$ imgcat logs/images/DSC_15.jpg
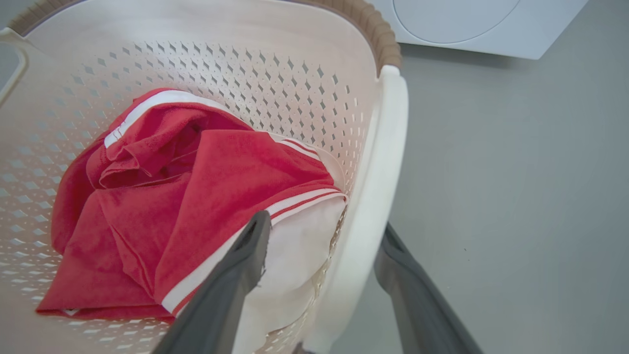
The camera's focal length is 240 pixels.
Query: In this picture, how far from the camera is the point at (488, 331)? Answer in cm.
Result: 18.8 cm.
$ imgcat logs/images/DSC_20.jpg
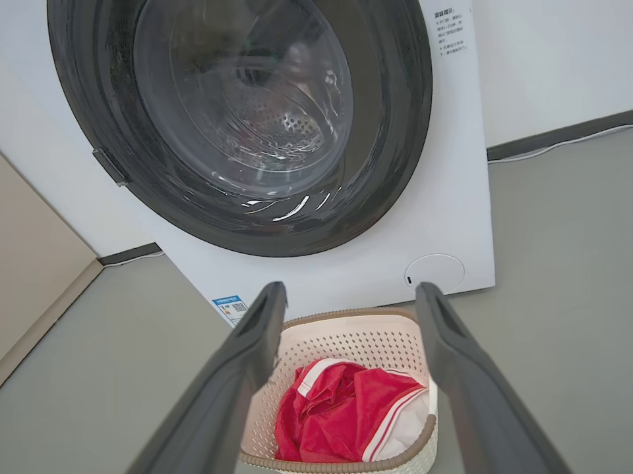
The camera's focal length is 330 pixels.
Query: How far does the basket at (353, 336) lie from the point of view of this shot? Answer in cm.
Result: 55.7 cm.
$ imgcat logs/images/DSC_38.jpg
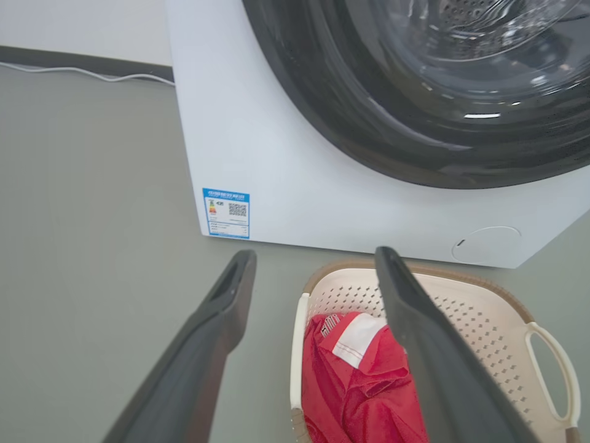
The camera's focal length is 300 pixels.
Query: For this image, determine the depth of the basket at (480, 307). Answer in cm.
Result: 39.5 cm.
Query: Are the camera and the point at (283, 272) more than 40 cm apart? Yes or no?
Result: Yes.
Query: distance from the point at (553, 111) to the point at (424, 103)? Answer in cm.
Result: 15.0 cm.
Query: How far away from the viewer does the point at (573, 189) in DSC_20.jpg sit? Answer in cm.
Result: 78.4 cm.
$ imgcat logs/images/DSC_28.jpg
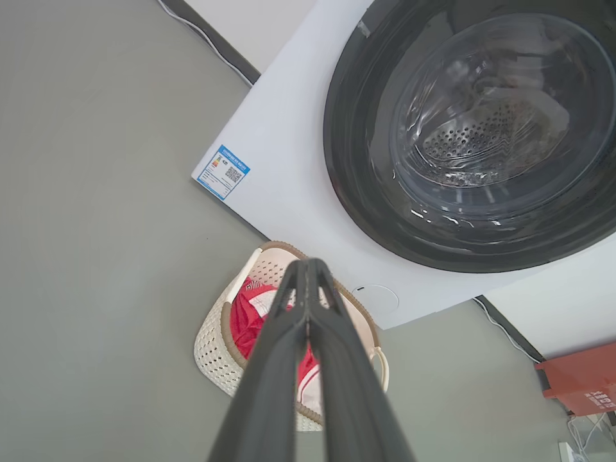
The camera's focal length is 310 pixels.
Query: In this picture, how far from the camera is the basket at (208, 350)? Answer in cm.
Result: 46.2 cm.
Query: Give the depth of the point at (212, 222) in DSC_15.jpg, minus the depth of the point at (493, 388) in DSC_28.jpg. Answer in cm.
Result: -103.3 cm.
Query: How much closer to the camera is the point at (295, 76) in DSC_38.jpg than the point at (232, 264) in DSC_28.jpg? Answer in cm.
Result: 34.8 cm.
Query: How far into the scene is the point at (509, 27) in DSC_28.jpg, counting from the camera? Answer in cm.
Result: 43.3 cm.
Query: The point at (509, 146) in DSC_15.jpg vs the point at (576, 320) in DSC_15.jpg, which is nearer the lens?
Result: The point at (576, 320) in DSC_15.jpg.
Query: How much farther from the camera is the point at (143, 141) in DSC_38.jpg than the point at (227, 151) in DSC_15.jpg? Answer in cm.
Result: 59.0 cm.
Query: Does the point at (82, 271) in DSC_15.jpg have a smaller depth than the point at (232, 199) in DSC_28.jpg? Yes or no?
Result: Yes.
